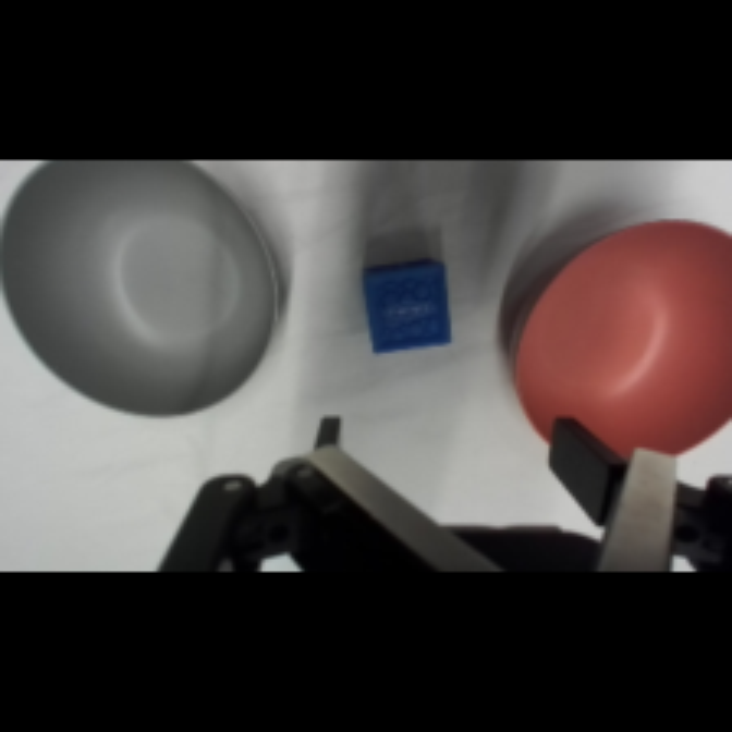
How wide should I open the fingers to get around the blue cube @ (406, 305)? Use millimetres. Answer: 52 mm
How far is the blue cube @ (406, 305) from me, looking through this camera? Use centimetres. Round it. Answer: 27 cm
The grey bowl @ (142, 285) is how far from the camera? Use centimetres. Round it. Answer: 31 cm
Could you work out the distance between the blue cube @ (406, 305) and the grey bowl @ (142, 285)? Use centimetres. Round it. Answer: 21 cm
